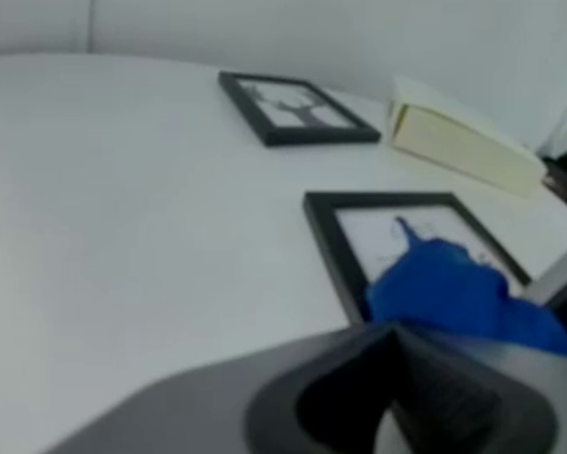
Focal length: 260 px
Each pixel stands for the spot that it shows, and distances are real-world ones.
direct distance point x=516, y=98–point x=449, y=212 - 92.6 centimeters
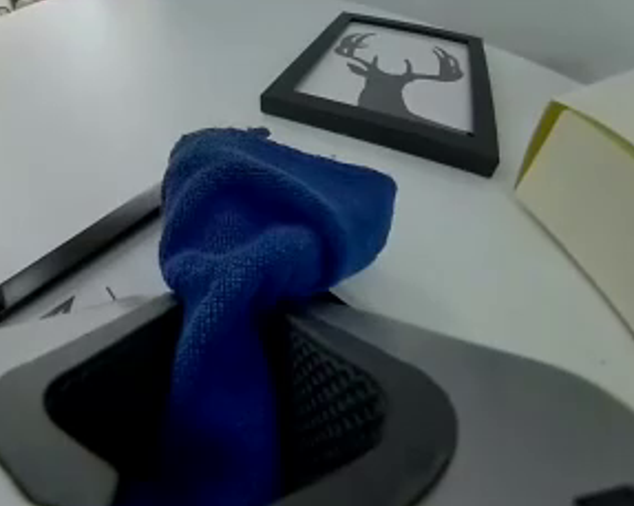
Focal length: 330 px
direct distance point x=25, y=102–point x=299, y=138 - 24.5 centimeters
